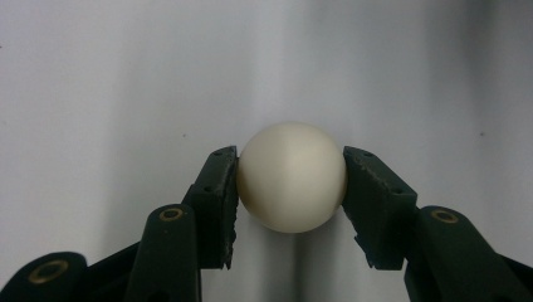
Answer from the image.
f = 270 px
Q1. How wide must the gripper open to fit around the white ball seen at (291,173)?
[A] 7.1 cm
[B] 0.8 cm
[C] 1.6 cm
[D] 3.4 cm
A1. D

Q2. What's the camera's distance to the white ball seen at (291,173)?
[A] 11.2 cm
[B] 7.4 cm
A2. B

